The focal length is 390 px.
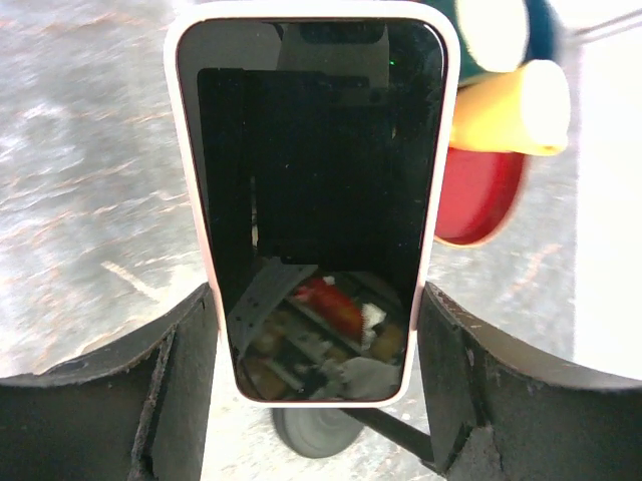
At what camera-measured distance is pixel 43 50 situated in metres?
0.226

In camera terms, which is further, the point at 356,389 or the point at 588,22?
the point at 588,22

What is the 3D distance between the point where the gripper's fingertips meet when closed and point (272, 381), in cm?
4.4

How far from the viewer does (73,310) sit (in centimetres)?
23.9

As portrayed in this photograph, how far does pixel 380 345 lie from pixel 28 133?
0.229m

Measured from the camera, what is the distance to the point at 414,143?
4.37 inches

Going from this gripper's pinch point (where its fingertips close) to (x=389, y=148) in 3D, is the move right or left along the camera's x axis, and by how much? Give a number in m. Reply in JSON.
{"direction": "right", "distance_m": 0.020}

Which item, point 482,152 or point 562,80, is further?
point 482,152

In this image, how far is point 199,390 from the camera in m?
0.114

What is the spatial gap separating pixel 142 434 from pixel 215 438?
24.8 centimetres

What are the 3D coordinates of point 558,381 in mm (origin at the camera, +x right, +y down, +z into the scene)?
(37, 22, 62)

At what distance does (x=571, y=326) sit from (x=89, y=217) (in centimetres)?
76.3

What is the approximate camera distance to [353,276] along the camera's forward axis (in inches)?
5.31

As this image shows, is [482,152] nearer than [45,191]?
No

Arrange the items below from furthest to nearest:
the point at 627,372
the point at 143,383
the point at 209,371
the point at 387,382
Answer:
the point at 627,372
the point at 387,382
the point at 209,371
the point at 143,383

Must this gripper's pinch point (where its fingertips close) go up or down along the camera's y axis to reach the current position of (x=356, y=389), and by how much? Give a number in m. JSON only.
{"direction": "down", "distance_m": 0.043}

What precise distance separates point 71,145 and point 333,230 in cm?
19.9

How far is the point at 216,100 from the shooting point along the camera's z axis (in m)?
0.105

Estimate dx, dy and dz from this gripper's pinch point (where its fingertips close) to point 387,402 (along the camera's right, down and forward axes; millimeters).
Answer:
(28, 50, 17)

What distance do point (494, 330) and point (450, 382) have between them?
0.85 inches

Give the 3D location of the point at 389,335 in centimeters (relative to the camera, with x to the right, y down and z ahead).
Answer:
(2.4, 3.5, 14.8)

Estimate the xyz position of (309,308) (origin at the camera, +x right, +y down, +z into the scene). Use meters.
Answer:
(-0.006, 0.024, 0.142)

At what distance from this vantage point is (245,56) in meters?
0.100

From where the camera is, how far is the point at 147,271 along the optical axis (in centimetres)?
26.5

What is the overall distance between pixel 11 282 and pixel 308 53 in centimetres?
22.3

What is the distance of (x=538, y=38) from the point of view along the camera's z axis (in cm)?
43.4

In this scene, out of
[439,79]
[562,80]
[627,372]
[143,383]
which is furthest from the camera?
[627,372]
